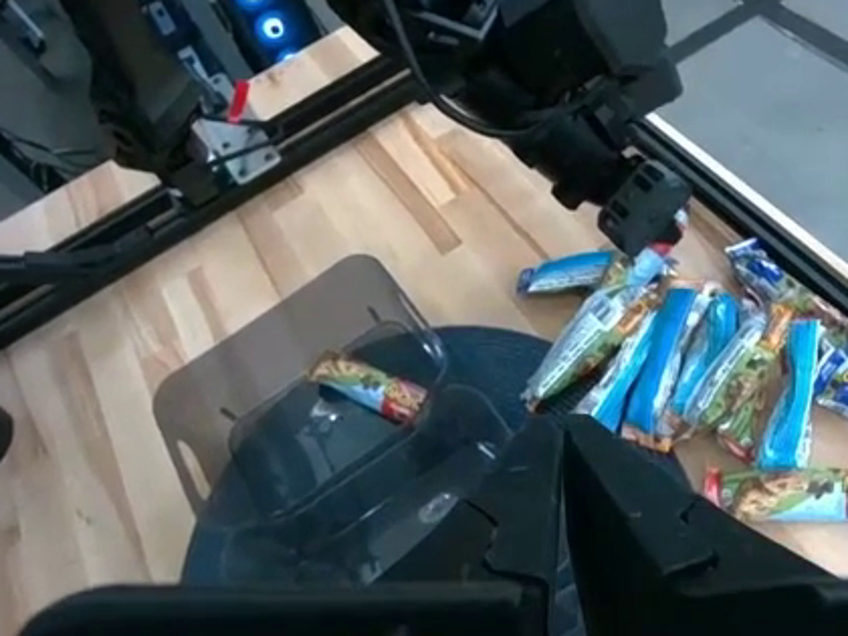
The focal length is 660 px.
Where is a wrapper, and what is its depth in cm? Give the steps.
Location: (820, 493)
Edge pixels: (817, 469), (817, 521)
Size in pixels = 521 - 469 = 52 px
True size ≈ 3.3 cm
Distance = focal length × true size / size in pixels = 660 × 3.3 / 52 = 41.9 cm
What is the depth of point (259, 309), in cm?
60.4
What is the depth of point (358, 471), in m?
0.445
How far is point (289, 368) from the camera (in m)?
0.540
